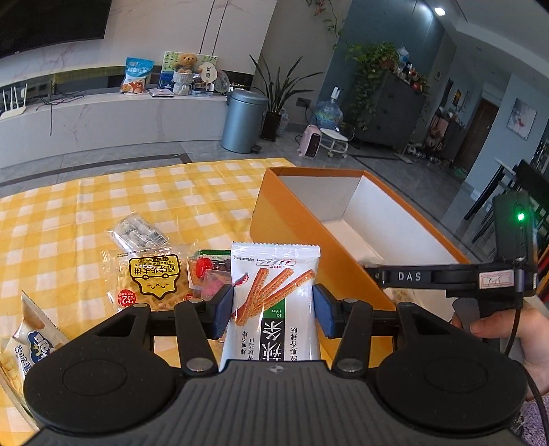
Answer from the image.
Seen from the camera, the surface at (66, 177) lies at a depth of ninety-five centimetres.
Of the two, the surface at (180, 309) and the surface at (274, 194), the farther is the surface at (274, 194).
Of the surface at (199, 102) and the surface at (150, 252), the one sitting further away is the surface at (199, 102).
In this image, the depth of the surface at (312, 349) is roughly twelve centimetres.
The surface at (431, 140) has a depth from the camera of three hundred fifty-eight centimetres.
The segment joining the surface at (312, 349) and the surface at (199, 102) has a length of one hundred sixty-four centimetres.
